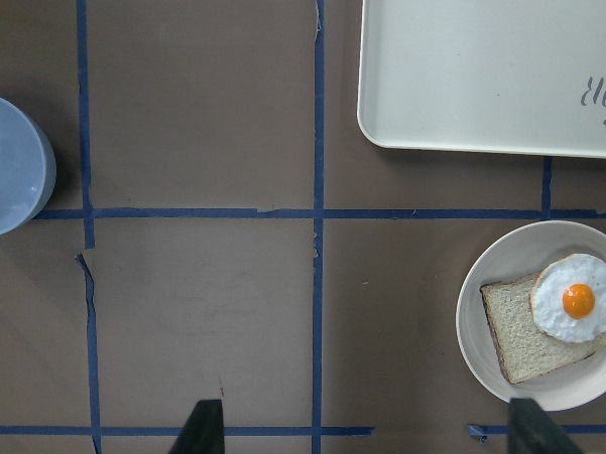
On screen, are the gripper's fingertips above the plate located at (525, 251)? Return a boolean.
false
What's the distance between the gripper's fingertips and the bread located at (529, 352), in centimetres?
38.9
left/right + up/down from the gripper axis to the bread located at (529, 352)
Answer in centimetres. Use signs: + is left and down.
(-19.8, 9.4)
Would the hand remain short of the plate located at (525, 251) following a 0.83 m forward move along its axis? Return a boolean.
false
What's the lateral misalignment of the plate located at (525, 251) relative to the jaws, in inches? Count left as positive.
-7.6
